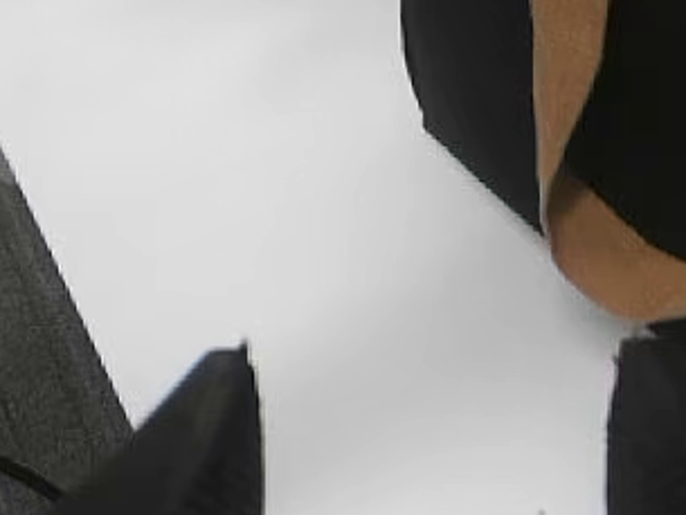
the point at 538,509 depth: 34 centimetres.
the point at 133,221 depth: 42 centimetres.
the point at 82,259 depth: 41 centimetres.
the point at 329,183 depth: 41 centimetres.
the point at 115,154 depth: 43 centimetres.
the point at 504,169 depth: 36 centimetres.
